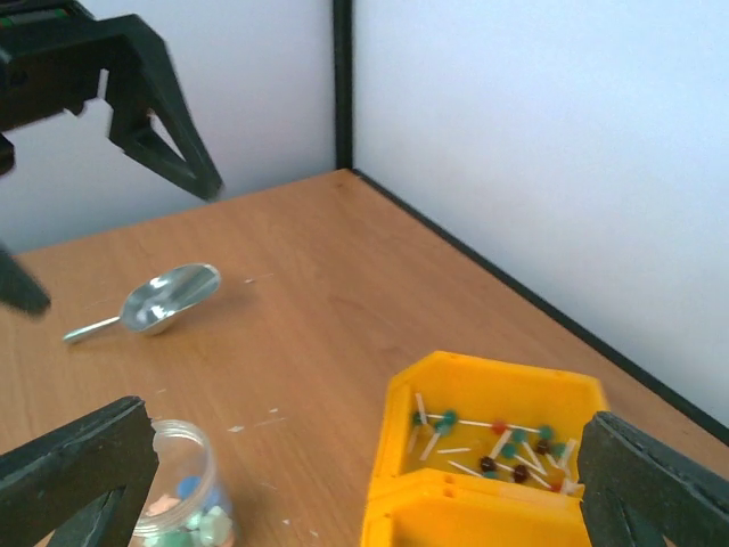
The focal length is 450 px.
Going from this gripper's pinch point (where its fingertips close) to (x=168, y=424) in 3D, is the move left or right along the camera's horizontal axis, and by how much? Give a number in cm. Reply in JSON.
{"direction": "left", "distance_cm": 13.1}

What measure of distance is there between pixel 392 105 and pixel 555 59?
31.2 centimetres

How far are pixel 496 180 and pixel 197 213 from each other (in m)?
0.460

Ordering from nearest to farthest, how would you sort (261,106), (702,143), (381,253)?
1. (702,143)
2. (381,253)
3. (261,106)

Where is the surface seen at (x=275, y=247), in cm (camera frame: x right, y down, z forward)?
(-13.1, -3.6, 64.7)

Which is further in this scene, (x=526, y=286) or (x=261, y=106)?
(x=261, y=106)

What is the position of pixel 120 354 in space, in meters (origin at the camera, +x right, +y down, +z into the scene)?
(-0.269, 0.090, 0.486)

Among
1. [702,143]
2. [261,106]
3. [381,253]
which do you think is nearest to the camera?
[702,143]

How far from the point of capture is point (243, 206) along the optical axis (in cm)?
73.7

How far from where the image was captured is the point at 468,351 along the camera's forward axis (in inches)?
19.83

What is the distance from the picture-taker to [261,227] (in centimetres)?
69.0

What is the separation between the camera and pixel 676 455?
0.232 feet

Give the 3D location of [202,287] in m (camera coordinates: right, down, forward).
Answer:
(-0.182, 0.017, 0.499)

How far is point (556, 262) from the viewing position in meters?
0.561

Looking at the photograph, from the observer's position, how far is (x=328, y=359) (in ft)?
1.607

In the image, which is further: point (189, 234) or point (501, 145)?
point (189, 234)

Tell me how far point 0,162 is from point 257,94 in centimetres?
60.0

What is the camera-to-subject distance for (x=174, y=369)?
47.2 cm

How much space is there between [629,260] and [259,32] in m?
0.619

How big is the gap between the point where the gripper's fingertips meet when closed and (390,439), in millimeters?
302

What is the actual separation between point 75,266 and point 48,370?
0.189m

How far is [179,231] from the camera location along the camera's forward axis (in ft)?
2.214

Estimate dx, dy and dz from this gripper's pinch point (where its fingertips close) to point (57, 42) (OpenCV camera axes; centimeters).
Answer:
(-12.8, -12.8, 8.6)

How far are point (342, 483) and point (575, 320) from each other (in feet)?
1.182

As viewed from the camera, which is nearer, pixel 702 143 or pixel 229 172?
pixel 702 143

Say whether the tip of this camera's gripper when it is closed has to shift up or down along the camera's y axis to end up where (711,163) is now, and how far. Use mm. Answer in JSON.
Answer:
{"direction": "up", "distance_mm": 129}

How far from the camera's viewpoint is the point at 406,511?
31.5cm
